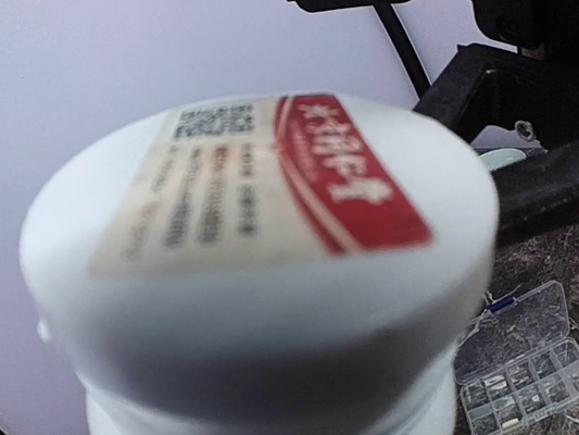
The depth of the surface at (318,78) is 73.3 centimetres.
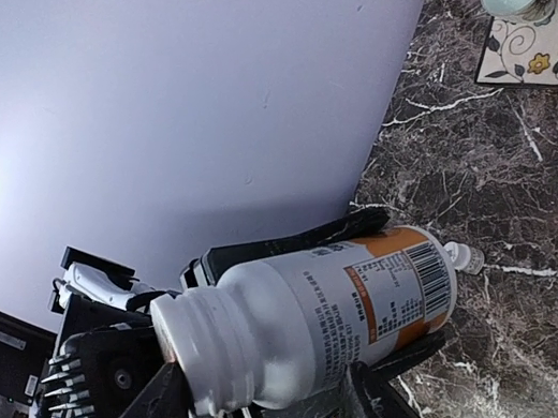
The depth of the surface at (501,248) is 35.5 centimetres.
